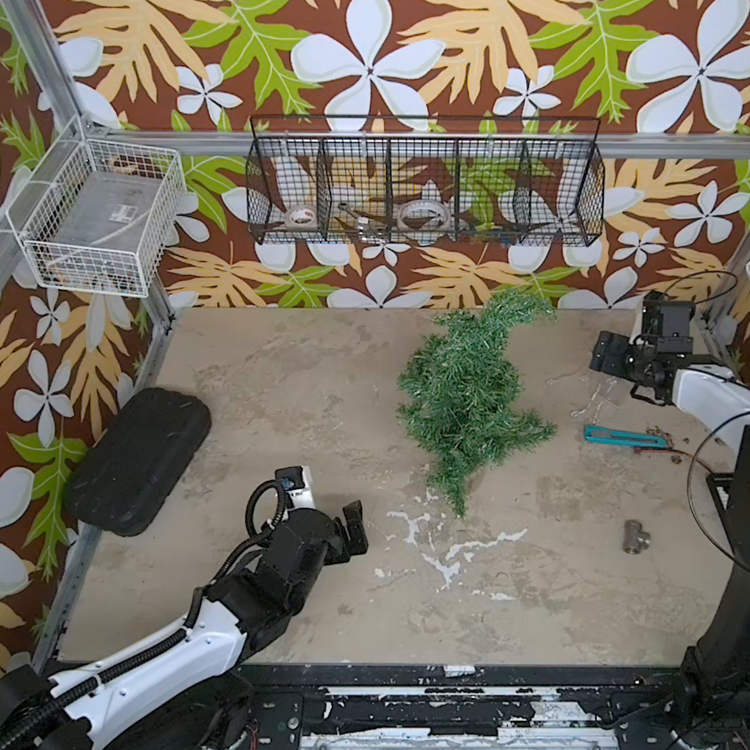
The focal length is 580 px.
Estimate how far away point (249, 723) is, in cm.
75.1
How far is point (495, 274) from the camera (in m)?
1.201
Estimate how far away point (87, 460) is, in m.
0.941
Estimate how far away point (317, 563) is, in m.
0.671
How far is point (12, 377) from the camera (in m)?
0.794
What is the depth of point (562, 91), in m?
0.899
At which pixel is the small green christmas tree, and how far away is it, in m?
(462, 386), 0.701 m
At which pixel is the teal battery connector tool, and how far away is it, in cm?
(607, 436), 103.2 cm
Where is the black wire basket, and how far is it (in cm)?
(325, 181), 98.4 cm
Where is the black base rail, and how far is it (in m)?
(652, 709), 0.765 m
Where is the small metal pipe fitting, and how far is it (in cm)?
(635, 538), 90.1 cm
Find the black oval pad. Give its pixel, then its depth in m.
(119, 483), 0.909 m
